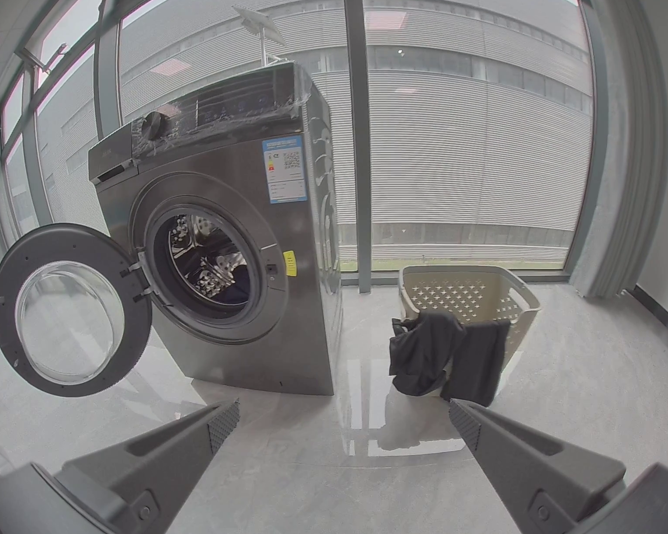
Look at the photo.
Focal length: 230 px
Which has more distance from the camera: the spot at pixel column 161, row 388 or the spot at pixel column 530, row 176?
spot at pixel column 530, row 176

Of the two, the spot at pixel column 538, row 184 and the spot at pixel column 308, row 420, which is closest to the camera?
spot at pixel column 308, row 420

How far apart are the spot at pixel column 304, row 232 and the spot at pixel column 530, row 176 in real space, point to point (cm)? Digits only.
135.1

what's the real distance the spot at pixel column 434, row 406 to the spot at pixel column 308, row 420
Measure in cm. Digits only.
39.2

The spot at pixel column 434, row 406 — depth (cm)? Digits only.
58.5

